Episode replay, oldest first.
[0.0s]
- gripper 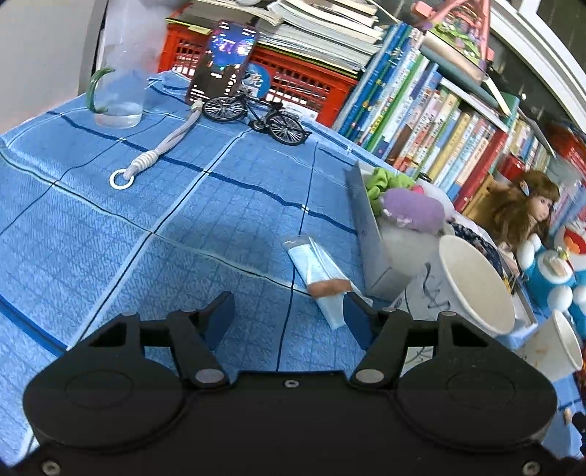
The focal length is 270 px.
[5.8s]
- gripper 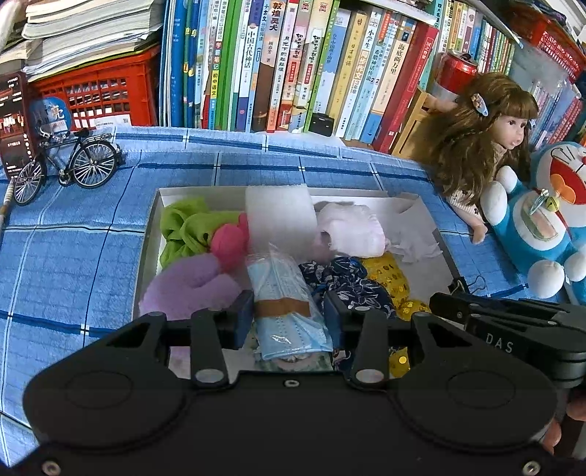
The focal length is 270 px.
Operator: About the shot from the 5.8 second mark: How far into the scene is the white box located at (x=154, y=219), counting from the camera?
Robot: 9.0 inches
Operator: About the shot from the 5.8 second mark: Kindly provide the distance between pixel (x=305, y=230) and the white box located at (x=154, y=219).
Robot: 5.4 inches
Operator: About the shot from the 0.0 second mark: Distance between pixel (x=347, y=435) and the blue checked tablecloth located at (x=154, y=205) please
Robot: 8.3 inches
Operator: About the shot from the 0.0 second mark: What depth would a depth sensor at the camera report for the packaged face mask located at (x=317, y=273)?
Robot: 8.0 inches
